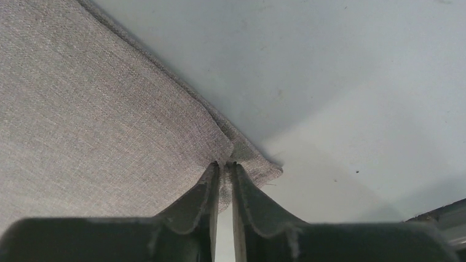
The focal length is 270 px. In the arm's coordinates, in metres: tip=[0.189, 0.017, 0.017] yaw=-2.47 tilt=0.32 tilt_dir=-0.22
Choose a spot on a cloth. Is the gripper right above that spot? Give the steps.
Cloth: pixel (96, 136)
Where the gripper would land: (227, 161)
Gap right in the picture ≈ -0.084 m
Gap up in the picture ≈ 0.005 m
Picture right, in the arm's axes = (cos(yaw), sin(yaw)) = (cos(-2.47), sin(-2.47)) = (-0.783, -0.622)
Picture up, in the arm's axes = (-sin(yaw), cos(yaw)) = (0.622, -0.783)
Move = gap right * picture right + gap up * picture up = -0.084 * (-0.783, -0.622) + 0.005 * (0.622, -0.783) = (0.069, 0.048) m
Target = tip + move = (0.189, 0.017) + (0.069, 0.048) = (0.258, 0.065) m
Distance to move = sqrt(0.069^2 + 0.048^2) = 0.084 m
Lined up (within 0.02 m)? 0.084 >= 0.02, so no
